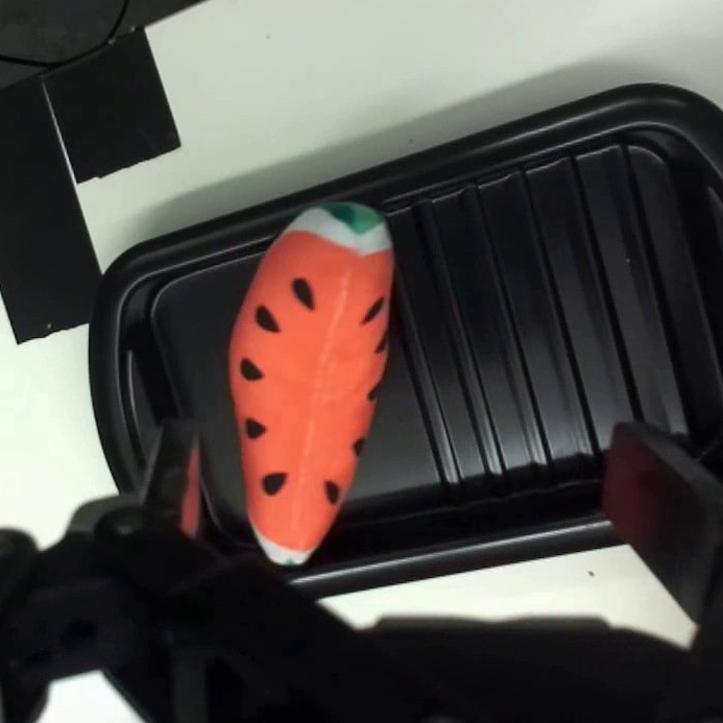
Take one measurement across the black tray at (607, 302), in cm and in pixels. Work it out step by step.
Real size ≈ 15.4 cm
Opposite edges: (401, 159), (517, 559)
Apparent size = √((517 - 401)² + (559 - 159)²) = 416 px
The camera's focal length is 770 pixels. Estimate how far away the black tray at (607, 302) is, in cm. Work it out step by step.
Distance = focal length × real size / apparent size = 770 × 15.4 / 416 = 28.5 cm
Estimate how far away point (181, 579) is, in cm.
9.7
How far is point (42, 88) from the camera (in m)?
0.332
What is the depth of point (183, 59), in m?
0.315
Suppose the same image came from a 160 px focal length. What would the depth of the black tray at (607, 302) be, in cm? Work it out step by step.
Distance = focal length × real size / apparent size = 160 × 15.4 / 416 = 5.9 cm
